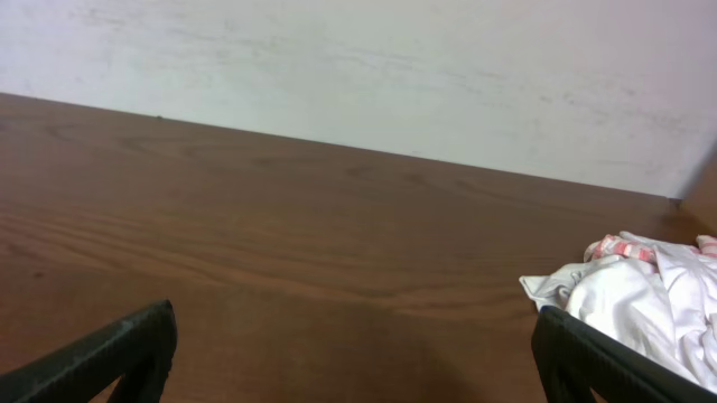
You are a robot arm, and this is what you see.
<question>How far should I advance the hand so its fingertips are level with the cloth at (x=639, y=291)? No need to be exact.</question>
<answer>18 cm more.</answer>
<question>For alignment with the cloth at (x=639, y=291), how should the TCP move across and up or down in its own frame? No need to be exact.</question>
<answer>Shift 24 cm to the right and 13 cm down.</answer>
